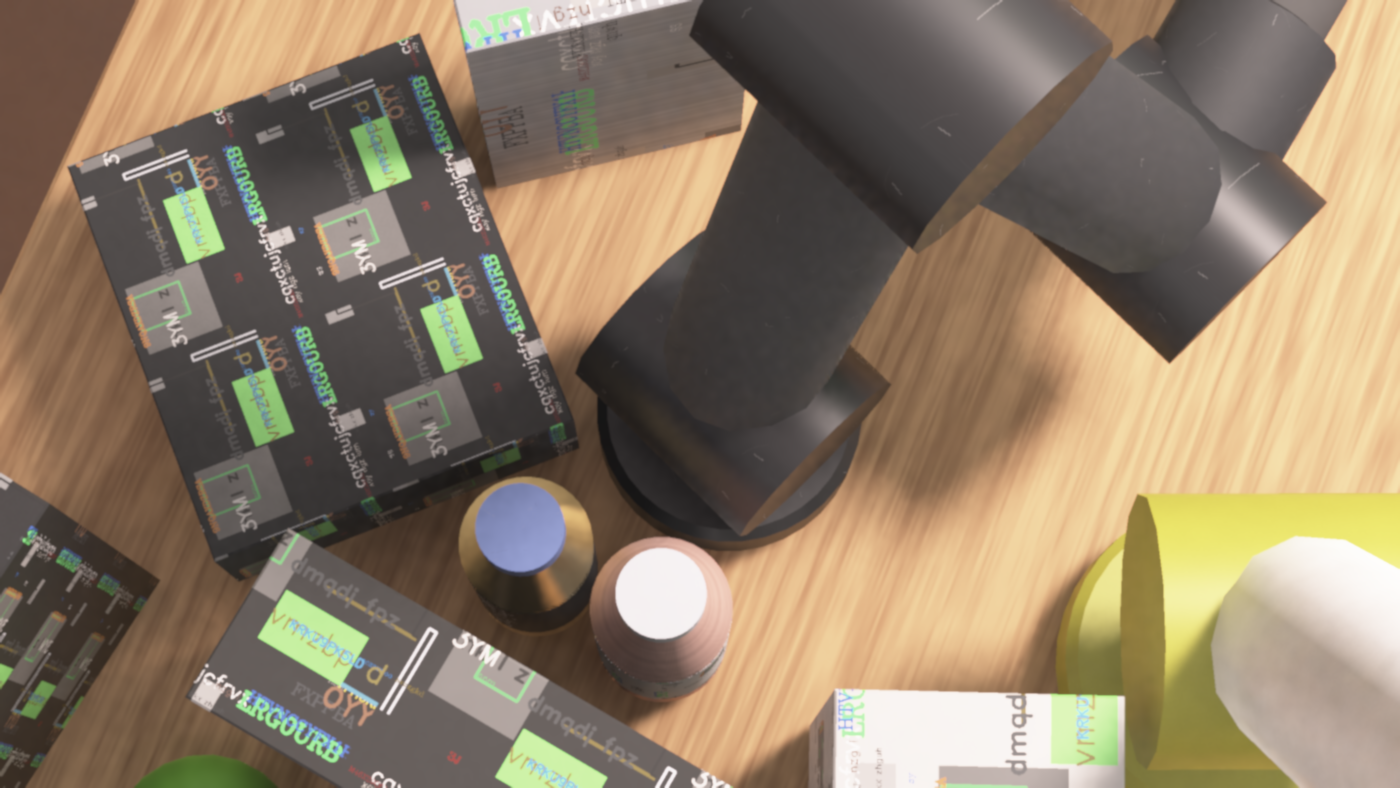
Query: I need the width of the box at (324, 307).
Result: about 139 mm
